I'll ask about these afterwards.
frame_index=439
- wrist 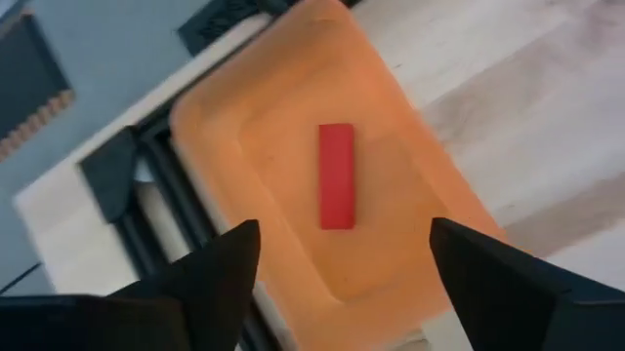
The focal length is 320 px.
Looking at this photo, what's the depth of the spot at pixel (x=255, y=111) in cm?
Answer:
approx. 25.8cm
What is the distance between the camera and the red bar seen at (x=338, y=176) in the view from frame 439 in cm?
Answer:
approx. 22.9cm
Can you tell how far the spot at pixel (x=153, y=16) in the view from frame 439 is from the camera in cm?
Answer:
approx. 113.5cm
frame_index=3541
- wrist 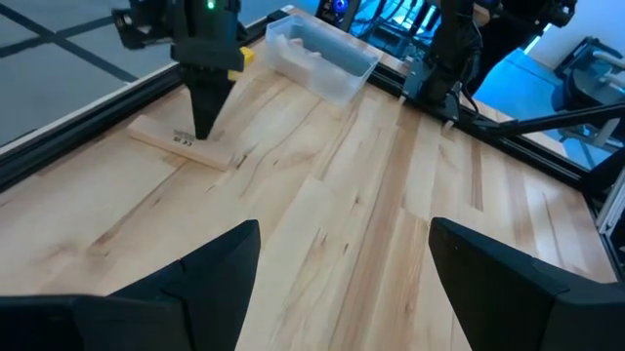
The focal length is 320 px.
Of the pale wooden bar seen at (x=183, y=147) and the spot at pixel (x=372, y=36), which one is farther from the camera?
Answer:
the spot at pixel (x=372, y=36)
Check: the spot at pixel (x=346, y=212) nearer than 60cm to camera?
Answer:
yes
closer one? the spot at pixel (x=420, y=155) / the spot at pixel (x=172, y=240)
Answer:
the spot at pixel (x=172, y=240)
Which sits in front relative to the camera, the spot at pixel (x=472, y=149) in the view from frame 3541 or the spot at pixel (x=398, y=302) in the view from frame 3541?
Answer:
the spot at pixel (x=398, y=302) in the view from frame 3541
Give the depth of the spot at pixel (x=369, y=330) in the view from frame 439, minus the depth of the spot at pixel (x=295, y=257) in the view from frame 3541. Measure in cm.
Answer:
-9.8cm
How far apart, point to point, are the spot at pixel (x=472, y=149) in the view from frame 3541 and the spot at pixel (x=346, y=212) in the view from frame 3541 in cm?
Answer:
approx. 34.9cm
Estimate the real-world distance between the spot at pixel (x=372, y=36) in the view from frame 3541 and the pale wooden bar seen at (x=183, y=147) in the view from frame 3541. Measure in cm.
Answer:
approx. 259.0cm
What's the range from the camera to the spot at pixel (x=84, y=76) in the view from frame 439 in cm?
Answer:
approx. 120.9cm
